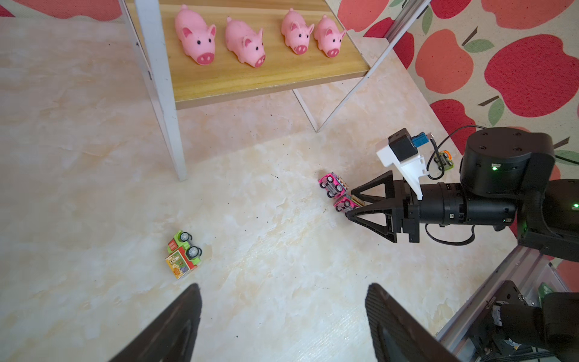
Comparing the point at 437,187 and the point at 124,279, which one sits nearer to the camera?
the point at 124,279

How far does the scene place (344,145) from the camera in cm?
45.8

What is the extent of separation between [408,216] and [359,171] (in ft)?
0.59

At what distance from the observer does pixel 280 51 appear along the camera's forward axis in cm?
25.7

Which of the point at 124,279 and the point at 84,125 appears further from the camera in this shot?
the point at 84,125

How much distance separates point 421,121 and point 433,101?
0.16 meters

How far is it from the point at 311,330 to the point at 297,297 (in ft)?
0.15

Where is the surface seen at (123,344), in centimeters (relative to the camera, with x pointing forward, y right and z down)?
(22.9, -18.3, 17.7)

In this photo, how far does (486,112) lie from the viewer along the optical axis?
584 mm

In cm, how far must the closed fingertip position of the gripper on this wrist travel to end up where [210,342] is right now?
23.4

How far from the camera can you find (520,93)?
52.0 centimetres

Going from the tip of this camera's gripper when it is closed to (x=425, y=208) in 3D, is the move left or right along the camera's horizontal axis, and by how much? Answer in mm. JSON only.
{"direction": "right", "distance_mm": 189}

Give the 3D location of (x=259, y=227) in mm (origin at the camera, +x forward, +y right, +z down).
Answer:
(328, -43, 75)

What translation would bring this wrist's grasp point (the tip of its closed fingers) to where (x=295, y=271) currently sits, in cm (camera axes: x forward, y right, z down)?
(22.5, 1.6, 9.0)

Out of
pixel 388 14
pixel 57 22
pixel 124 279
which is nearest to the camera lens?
pixel 124 279

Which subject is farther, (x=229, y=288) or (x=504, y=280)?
(x=504, y=280)

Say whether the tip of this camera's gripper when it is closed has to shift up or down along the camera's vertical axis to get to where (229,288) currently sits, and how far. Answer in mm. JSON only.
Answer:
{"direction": "down", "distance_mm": 95}

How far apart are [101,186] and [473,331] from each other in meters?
0.68

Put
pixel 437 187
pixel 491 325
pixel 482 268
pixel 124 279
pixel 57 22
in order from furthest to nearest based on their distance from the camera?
pixel 482 268
pixel 491 325
pixel 57 22
pixel 437 187
pixel 124 279

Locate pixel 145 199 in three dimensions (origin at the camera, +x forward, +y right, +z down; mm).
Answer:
(289, -200, 30)

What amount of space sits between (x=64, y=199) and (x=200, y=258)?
184 mm

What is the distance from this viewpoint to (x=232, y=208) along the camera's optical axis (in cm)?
32.4

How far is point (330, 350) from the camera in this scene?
29.5 cm

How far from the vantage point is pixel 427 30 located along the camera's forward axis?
655 millimetres

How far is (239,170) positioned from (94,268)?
0.22 meters

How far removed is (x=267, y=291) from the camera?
0.30 m

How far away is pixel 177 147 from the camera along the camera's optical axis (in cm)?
23.8
